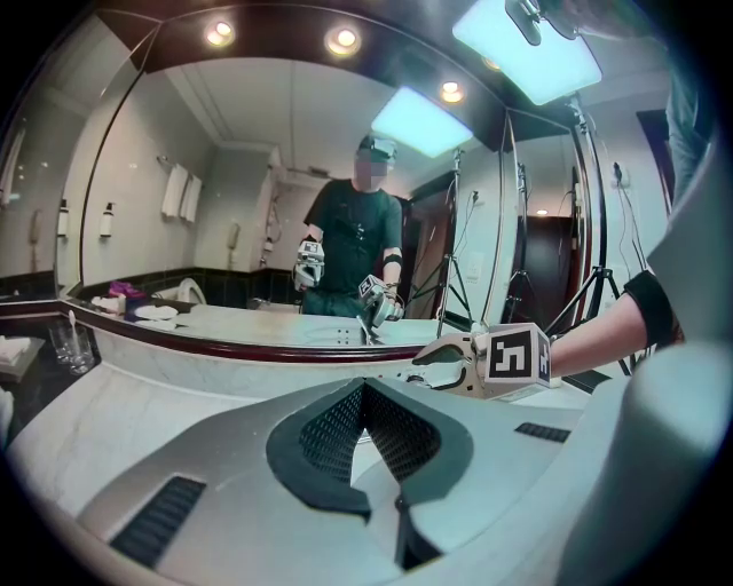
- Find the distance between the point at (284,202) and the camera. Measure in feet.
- approximately 6.5 ft
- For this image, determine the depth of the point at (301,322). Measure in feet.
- approximately 2.7 ft
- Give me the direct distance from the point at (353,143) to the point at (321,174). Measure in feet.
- approximately 2.2 ft
